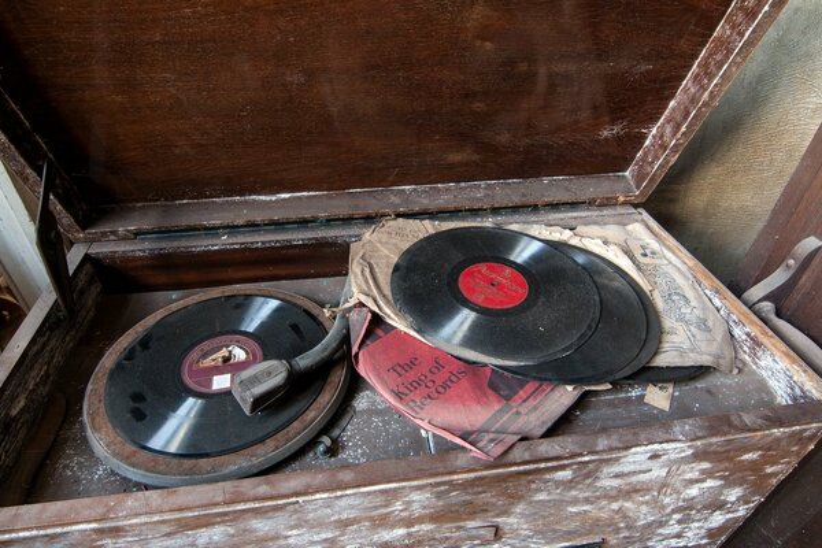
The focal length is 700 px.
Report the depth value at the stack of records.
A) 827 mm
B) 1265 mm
A
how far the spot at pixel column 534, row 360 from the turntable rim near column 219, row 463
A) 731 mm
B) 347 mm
B
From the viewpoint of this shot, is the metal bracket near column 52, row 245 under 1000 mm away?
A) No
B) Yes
B
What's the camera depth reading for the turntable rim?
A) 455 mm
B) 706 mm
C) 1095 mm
B
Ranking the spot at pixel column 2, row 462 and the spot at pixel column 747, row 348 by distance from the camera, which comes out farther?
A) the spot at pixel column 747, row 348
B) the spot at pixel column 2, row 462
A
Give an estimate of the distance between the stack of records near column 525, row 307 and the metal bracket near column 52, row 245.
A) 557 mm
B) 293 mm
A
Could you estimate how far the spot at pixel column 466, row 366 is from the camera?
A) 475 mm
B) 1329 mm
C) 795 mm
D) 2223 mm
C
